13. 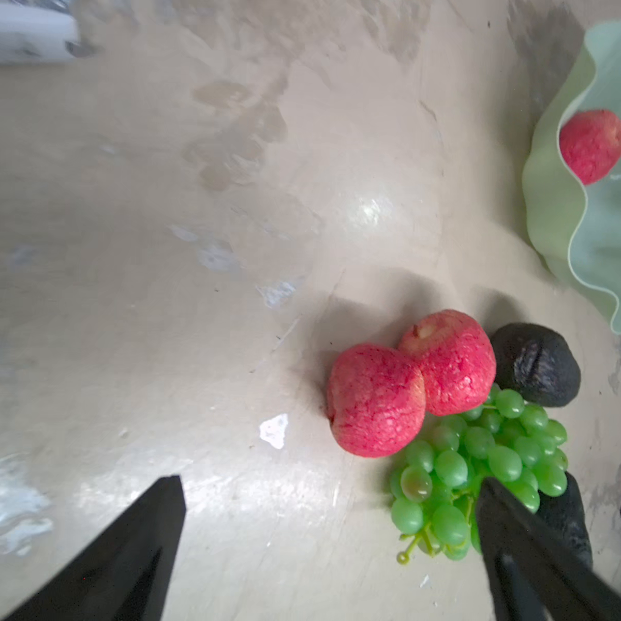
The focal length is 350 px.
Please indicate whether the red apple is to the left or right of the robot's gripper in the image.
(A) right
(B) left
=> (A)
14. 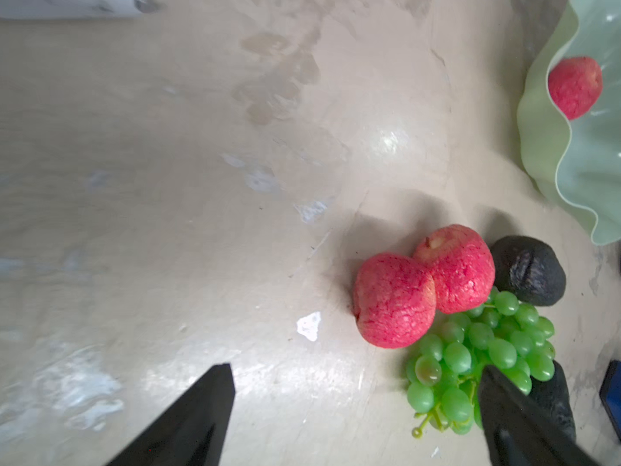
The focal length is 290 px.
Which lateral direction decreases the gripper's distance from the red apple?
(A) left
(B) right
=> (B)
